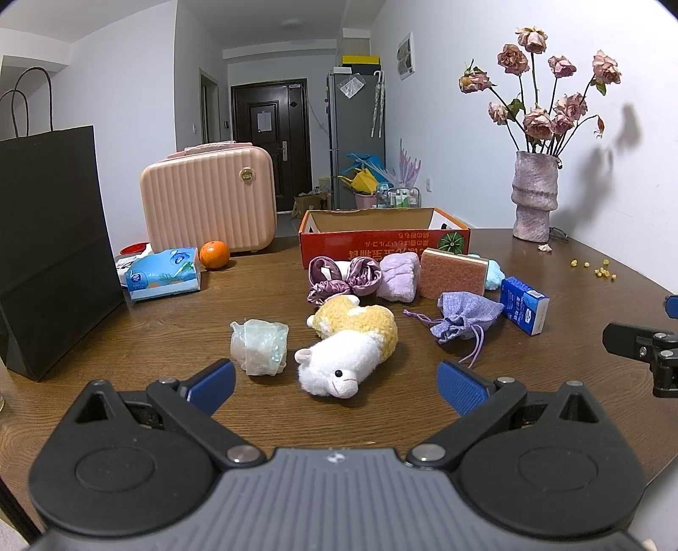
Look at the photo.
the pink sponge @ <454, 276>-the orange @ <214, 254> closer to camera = The pink sponge
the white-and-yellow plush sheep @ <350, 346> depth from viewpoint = 29.5 cm
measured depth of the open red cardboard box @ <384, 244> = 58.7 cm
